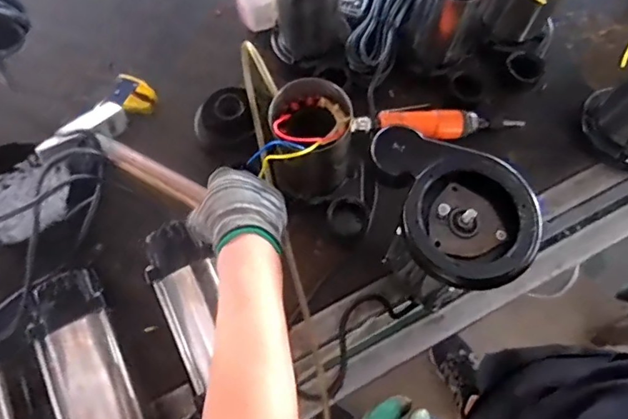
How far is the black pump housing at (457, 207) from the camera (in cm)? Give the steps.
Opposite edges: (377, 131), (529, 267)
Physical span ≈ 18.6 cm
Span in pixels = √((529 − 377)² + (267 − 131)²) = 204 px
Focal length ≈ 480 px
Distance from the camera = focal length × physical span ÷ span in pixels = 480 × 18.6 ÷ 204 = 43.8 cm
